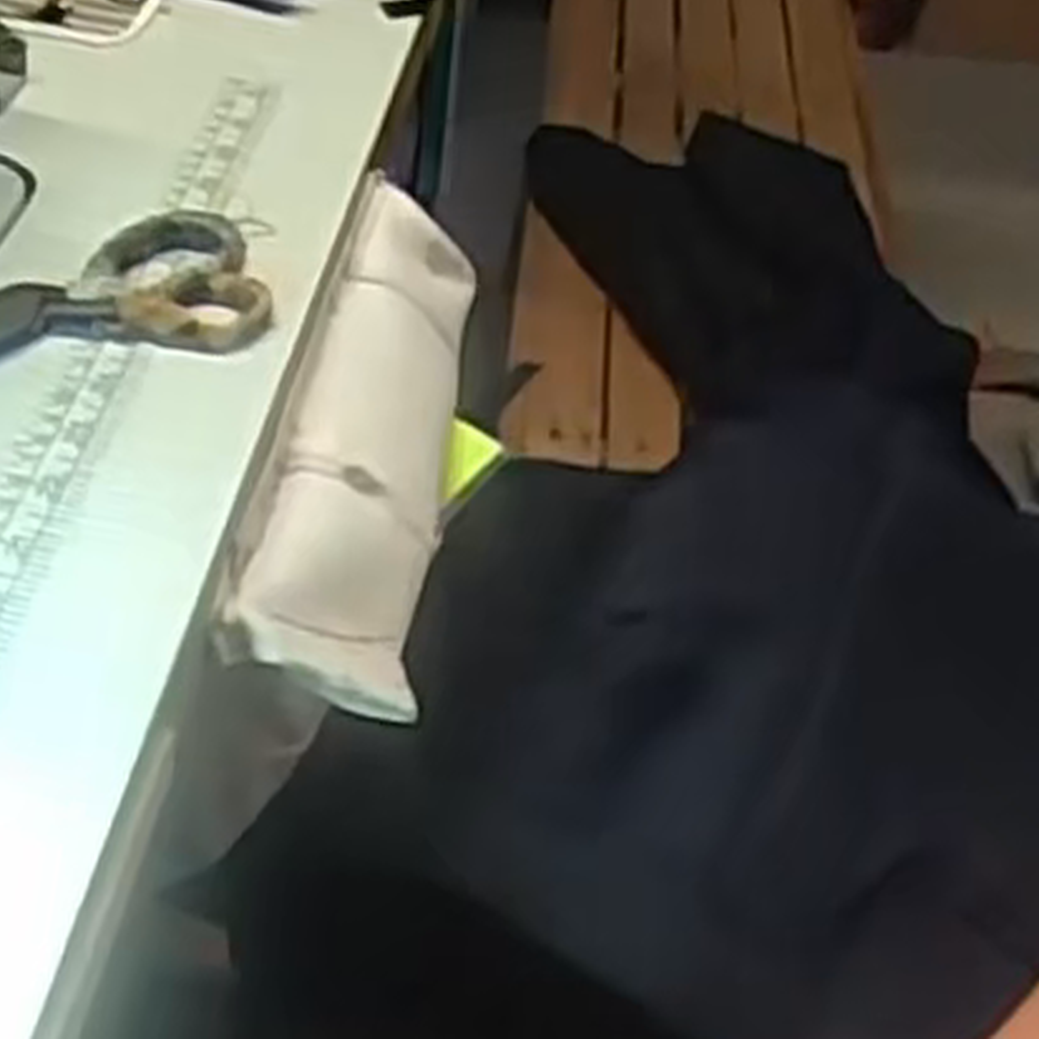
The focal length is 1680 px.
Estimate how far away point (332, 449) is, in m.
0.55
